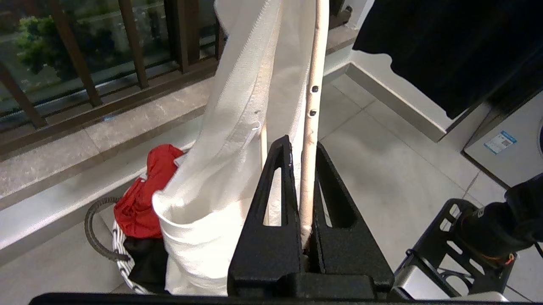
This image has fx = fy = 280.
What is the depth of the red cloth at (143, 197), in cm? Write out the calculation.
Physical span ≈ 19.7 cm
Edges: (134, 237), (157, 146)
Apparent span = √((157 - 134)² + (237 - 146)²) = 94 px
Depth = focal length × physical span / apparent span = 280 × 19.7 / 94 = 58.7 cm
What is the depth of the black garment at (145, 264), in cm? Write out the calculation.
Physical span ≈ 9.8 cm
Edges: (145, 238), (145, 288)
Apparent span = 288 - 238 = 50 px
Depth = focal length × physical span / apparent span = 280 × 9.8 / 50 = 54.9 cm
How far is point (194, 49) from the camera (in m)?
0.85
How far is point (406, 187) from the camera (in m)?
1.17
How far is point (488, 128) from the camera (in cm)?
128.5
